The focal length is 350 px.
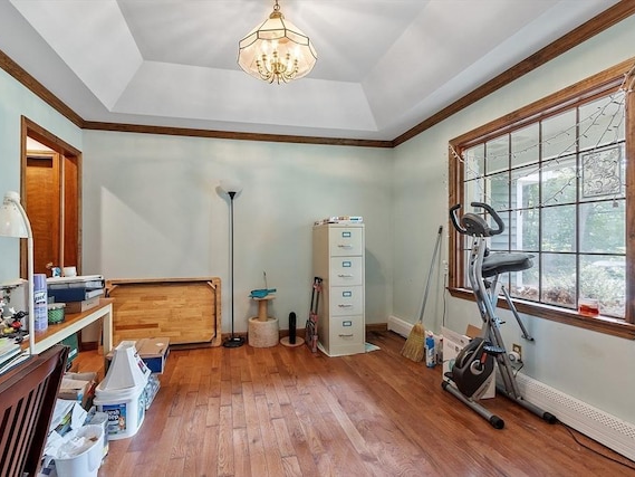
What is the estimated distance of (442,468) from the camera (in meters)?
1.85

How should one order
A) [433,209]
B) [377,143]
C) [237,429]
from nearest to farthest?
[237,429]
[433,209]
[377,143]

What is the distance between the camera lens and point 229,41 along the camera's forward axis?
296 cm

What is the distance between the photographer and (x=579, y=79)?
2.19m

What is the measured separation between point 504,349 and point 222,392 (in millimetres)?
2115

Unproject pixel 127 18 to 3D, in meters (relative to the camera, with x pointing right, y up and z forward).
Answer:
(-1.41, 1.64, 2.61)

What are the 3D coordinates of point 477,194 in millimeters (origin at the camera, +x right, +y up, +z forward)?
(1472, 402, 3264)

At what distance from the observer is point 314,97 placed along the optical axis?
148 inches

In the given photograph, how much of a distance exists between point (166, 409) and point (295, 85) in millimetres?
3143

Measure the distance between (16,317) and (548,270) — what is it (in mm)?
3347

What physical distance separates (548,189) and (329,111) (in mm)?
2275

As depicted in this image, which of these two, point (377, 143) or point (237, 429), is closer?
point (237, 429)

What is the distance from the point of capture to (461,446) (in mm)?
2036

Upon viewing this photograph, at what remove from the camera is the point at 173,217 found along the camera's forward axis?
3.96 metres

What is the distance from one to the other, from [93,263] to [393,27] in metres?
3.70

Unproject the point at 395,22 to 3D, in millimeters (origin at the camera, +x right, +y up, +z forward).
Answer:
(603, 1662, 2725)

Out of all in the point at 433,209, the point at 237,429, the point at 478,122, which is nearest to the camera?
the point at 237,429

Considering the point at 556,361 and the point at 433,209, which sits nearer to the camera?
the point at 556,361

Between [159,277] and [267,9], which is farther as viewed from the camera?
[159,277]

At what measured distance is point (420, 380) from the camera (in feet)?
9.75

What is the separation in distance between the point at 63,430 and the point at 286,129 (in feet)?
10.7

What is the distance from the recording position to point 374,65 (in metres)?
3.39

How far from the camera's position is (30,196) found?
3693 mm
